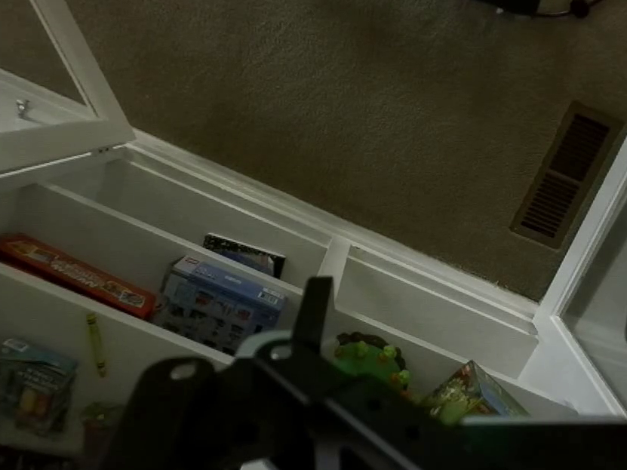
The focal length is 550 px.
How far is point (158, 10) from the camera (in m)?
1.254
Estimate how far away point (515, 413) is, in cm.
89.2
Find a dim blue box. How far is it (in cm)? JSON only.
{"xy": [219, 308], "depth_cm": 92.4}
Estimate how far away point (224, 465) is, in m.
0.114
